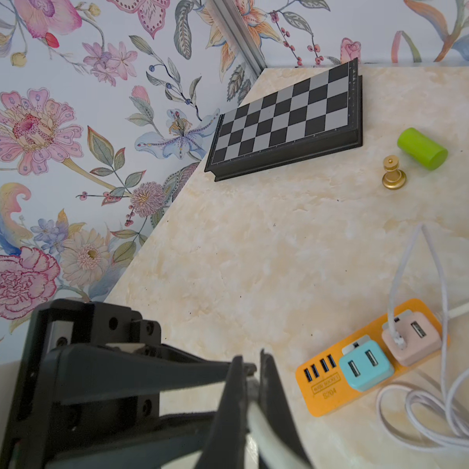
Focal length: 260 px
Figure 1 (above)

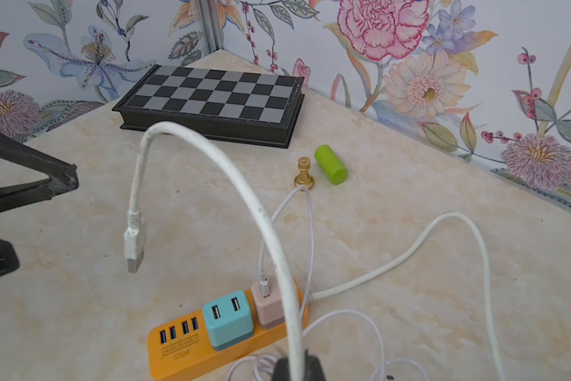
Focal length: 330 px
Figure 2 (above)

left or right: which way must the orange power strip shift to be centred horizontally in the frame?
right

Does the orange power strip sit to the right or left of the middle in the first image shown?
right

